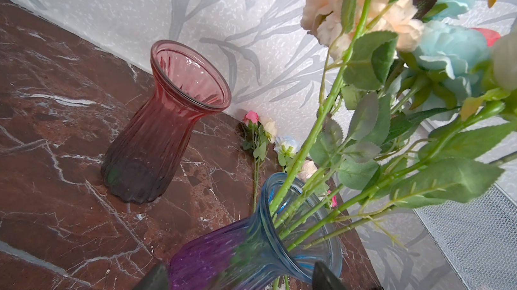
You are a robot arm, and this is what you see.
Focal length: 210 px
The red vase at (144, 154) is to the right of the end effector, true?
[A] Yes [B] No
B
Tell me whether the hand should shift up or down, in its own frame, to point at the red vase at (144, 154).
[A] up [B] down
B
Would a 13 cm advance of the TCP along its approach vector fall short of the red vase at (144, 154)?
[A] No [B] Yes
B
